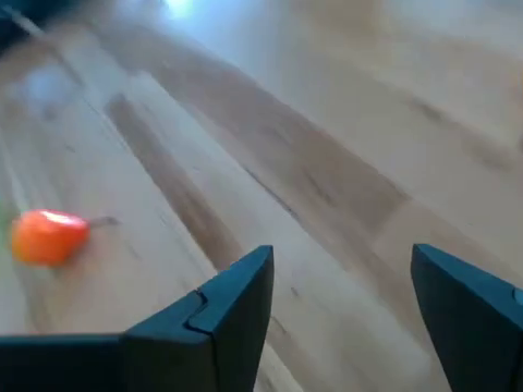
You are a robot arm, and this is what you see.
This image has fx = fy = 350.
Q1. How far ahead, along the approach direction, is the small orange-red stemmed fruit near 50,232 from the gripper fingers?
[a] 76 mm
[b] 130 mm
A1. a

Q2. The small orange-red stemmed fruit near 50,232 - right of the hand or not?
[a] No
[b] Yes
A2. a

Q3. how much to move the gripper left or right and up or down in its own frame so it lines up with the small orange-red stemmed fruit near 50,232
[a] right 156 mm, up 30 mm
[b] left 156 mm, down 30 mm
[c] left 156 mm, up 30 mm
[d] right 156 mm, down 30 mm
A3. b

